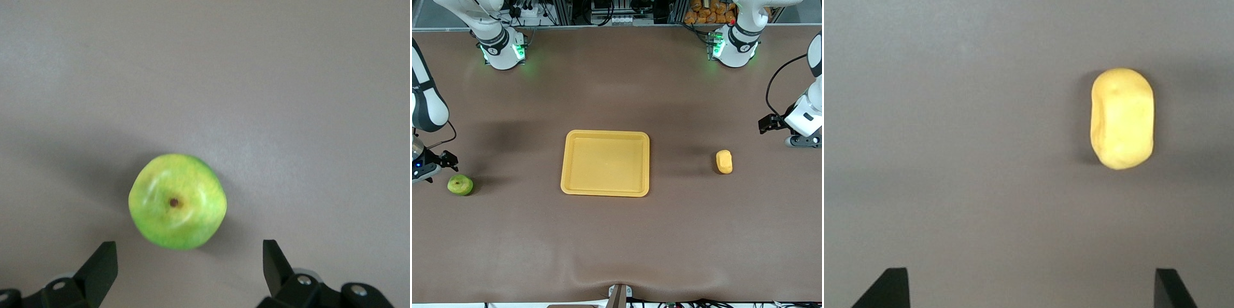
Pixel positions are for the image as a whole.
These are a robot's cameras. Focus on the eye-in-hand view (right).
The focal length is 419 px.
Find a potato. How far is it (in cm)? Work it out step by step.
Location: (1122, 117)
Edges: (1122, 68), (1122, 169)
Span in pixels = 169 − 68 = 101 px
Physical span ≈ 9.2 cm
Distance = focal length × physical span / span in pixels = 419 × 9.2 / 101 = 38.2 cm
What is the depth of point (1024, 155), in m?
0.431
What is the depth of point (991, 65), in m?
0.409
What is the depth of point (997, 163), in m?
0.434
